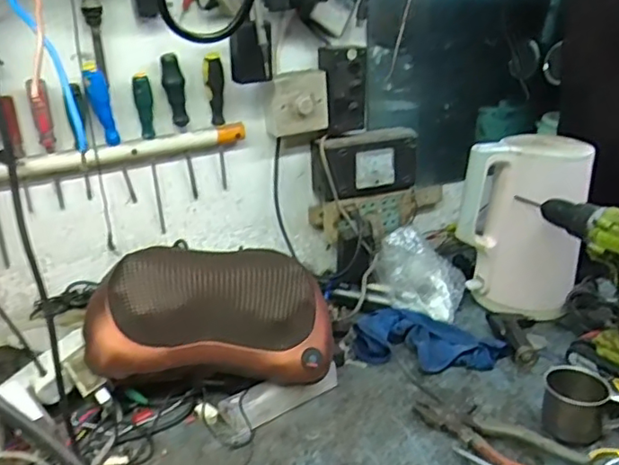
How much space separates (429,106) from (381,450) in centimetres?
61.1

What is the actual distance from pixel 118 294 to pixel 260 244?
0.315 meters

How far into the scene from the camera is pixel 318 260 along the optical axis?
1038 millimetres

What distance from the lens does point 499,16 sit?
0.940 m

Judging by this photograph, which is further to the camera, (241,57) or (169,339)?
(241,57)

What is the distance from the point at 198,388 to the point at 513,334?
0.441m

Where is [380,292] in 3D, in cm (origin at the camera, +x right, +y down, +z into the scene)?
(11.2, 9.5, 93.1)

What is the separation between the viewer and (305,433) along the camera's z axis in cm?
70.3

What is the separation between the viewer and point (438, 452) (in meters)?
0.660

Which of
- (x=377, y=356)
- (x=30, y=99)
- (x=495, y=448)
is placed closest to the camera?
(x=495, y=448)

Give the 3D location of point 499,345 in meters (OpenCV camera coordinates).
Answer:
(0.261, 0.155, 0.810)

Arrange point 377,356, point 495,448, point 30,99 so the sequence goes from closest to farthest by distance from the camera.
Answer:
point 495,448, point 30,99, point 377,356

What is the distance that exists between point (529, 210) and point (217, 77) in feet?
1.601

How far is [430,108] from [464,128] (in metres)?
0.175

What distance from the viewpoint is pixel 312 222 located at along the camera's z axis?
99.8cm

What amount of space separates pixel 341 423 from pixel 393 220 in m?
0.401

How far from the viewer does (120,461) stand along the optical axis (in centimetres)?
64.6

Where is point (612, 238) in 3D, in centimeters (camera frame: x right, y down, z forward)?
(37.7, 0.8, 73.7)

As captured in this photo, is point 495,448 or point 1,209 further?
point 1,209

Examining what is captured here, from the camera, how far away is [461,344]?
0.832 meters

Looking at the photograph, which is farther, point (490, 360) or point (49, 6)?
point (490, 360)

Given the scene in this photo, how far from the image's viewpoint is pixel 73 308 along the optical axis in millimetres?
835

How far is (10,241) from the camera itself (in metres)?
0.796
